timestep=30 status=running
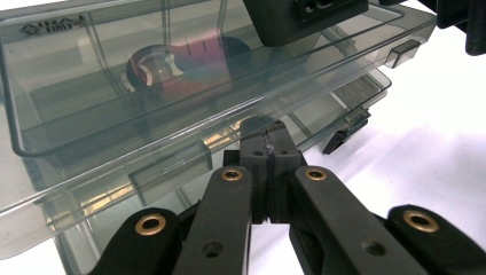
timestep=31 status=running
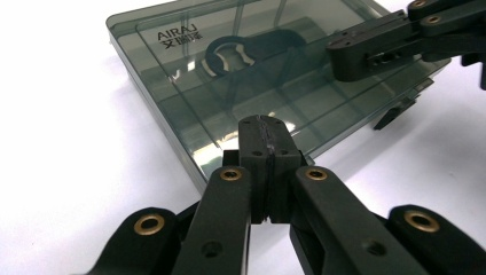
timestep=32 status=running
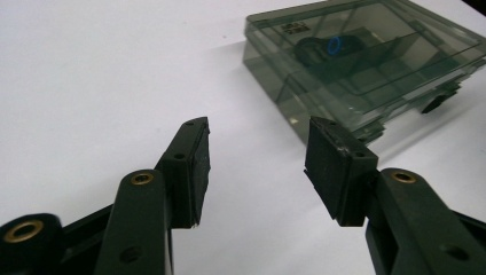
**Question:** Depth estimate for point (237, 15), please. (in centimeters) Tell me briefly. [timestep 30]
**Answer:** Roughly 20.8 cm from the viewpoint.

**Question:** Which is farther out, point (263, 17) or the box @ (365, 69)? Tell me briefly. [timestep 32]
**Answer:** Looks like the box @ (365, 69).

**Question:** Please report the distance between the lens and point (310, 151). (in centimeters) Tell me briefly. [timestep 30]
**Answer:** 17.3 cm, roughly.

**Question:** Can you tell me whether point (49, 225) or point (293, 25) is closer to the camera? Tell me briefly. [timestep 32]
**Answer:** Going with point (49, 225).

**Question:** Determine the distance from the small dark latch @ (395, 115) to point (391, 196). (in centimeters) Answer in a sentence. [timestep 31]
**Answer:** They're about 5.8 cm apart.

